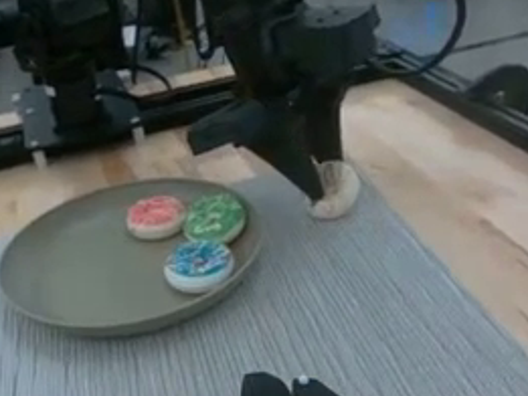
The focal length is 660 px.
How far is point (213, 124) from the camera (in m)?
0.45
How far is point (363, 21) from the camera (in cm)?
44.6
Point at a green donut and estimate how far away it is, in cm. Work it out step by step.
Position in the image: (217, 213)
Endpoints: (186, 214), (243, 221)
Size in pixels = √((243 − 186)² + (221 − 214)²) = 57 px
Actual size ≈ 4.5 cm
Depth = focal length × actual size ÷ size in pixels = 660 × 4.5 ÷ 57 = 52.1 cm
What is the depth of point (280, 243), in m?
0.51
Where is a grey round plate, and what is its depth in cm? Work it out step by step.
Position in the image: (83, 281)
Endpoints: (5, 290), (257, 228)
Size in pixels = √((257 − 5)² + (290 − 228)²) = 260 px
Actual size ≈ 19.2 cm
Depth = focal length × actual size ÷ size in pixels = 660 × 19.2 ÷ 260 = 48.7 cm
